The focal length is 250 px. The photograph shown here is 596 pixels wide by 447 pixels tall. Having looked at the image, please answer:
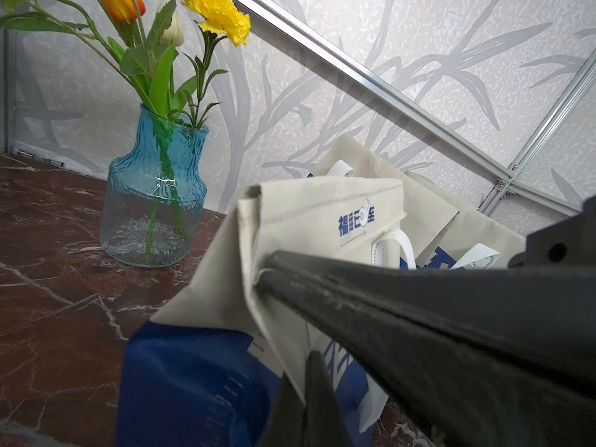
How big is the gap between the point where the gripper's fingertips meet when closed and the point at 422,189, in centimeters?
25.7

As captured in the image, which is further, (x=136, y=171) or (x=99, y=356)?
(x=136, y=171)

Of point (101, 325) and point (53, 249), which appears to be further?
point (53, 249)

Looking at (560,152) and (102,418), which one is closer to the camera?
(102,418)

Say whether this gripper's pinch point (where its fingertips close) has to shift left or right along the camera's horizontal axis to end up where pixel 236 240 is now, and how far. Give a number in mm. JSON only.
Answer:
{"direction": "left", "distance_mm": 22}

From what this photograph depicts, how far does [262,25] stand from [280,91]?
0.111 m

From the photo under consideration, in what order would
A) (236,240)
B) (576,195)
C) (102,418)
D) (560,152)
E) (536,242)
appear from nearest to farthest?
1. (236,240)
2. (536,242)
3. (102,418)
4. (576,195)
5. (560,152)

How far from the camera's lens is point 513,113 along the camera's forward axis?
713 millimetres

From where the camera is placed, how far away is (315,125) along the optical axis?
596mm

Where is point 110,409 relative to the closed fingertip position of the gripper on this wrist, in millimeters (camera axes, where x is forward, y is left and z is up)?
(127, 165, -100)

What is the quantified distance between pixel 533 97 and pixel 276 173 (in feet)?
2.550

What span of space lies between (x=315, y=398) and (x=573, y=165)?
100.7 cm

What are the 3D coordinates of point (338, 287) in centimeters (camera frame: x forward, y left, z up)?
(6.0, -1.0, -1.4)

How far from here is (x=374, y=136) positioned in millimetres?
647

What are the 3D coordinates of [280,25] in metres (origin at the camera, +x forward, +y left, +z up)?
(0.457, 0.031, 0.338)

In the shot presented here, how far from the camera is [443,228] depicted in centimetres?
26.8

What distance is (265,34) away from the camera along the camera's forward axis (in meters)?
0.490

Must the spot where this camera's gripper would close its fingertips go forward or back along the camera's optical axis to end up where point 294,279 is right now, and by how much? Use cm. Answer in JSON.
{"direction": "back", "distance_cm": 3.0}

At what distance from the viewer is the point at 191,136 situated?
1.110 ft

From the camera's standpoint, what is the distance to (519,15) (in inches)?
23.21

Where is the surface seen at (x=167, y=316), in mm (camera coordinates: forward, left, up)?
(87, 44, -30)

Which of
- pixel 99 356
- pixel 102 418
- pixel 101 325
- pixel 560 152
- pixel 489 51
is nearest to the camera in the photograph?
pixel 102 418

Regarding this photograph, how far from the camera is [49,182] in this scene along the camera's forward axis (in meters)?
0.425

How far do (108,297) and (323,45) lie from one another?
0.530 meters

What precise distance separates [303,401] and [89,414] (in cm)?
24.8

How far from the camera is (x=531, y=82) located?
0.679 meters

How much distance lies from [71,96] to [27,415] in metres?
0.476
